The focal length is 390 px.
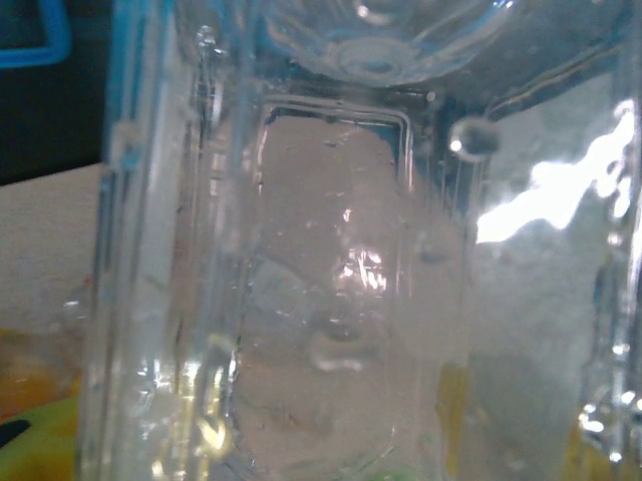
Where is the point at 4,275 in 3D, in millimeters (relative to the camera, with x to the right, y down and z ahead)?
(-331, 37, 404)

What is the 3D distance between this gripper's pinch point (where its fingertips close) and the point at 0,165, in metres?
0.556

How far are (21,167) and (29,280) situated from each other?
17.0cm

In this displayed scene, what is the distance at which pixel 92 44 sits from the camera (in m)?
0.453

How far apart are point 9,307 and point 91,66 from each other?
0.954 feet

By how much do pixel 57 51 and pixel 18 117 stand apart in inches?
3.56

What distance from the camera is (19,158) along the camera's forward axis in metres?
0.478

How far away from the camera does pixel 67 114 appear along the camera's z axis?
48.3cm

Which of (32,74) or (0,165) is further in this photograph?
(0,165)

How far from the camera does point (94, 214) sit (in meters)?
0.486

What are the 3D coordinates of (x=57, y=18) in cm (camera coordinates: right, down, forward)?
(-28.2, -23.8, 41.4)

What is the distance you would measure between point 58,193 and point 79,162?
63 mm

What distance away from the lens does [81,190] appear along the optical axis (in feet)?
1.659

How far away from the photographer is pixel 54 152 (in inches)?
19.78

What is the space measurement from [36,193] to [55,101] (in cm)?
11.7

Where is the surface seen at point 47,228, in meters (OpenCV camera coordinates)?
(-0.321, -0.013, 0.454)

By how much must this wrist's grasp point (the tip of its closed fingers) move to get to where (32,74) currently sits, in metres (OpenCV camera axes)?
(-0.323, -0.219, 0.338)

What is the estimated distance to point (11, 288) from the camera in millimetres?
396

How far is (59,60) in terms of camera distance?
440 millimetres

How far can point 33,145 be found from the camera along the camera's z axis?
0.480m
